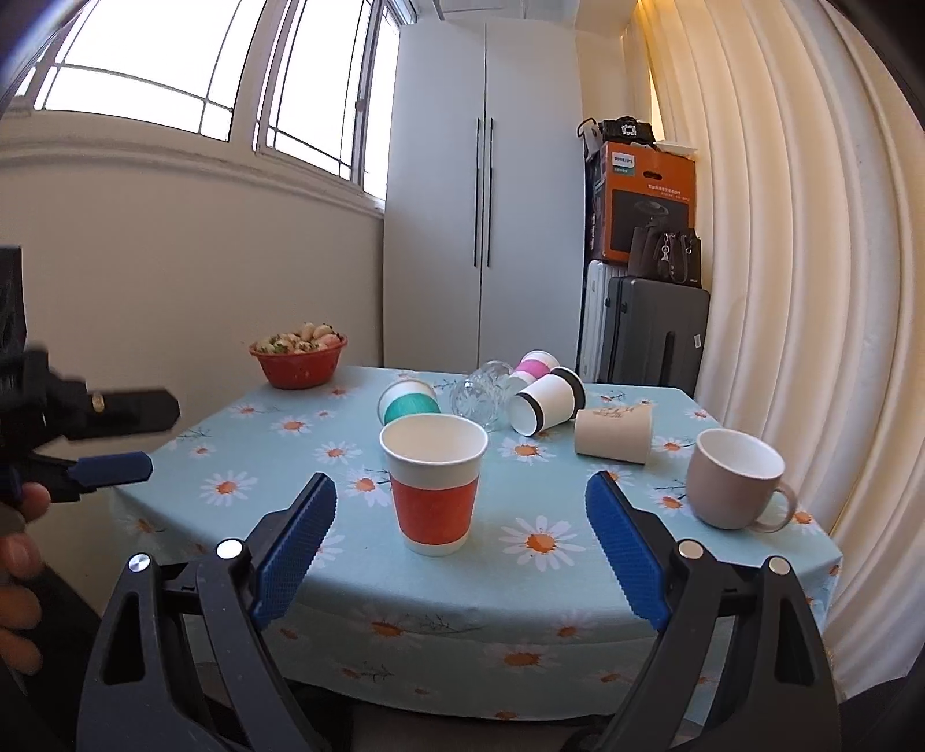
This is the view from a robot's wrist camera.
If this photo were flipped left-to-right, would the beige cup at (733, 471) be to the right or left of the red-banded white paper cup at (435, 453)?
Left.
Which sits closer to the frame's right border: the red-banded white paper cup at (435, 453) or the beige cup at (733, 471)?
The beige cup.
